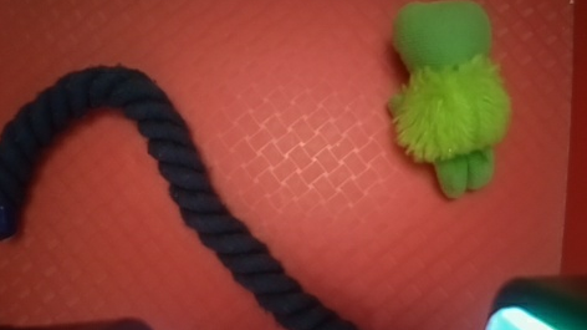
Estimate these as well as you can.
The span of the green animal at (452, 111) along its longest direction is 3 inches.
